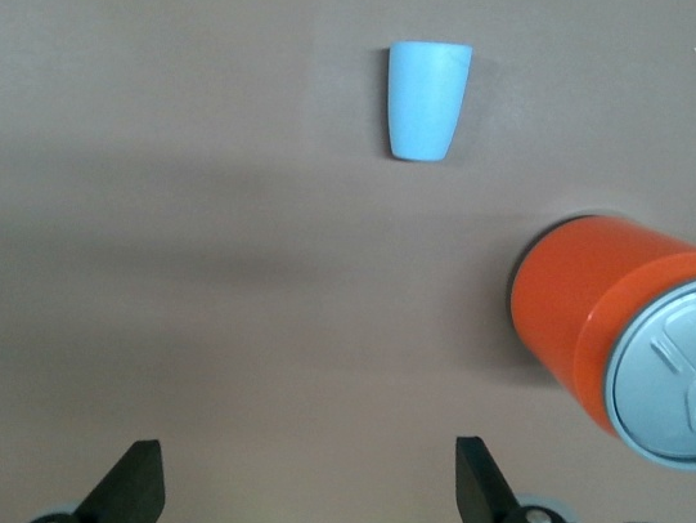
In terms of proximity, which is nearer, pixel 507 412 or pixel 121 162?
pixel 121 162

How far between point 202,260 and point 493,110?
357 mm

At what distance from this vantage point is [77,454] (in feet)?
2.06

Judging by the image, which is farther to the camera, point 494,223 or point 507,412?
point 507,412

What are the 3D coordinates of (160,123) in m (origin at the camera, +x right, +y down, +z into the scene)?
(-0.199, -0.147, 0.524)

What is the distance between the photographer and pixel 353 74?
0.52m

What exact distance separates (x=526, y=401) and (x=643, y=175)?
0.961 ft

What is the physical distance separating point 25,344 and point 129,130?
29.1 cm

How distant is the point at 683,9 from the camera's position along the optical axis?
0.50 meters

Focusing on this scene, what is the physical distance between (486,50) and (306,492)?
569 millimetres

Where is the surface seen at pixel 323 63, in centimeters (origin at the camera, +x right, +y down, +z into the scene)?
(-2.5, -20.3, 51.2)

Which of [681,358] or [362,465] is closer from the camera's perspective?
[681,358]

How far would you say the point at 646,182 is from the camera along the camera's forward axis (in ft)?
1.78

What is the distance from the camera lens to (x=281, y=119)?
0.53 meters

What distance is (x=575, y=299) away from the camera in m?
0.44

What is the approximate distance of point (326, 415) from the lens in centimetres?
61.5

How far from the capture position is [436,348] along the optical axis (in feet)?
1.95
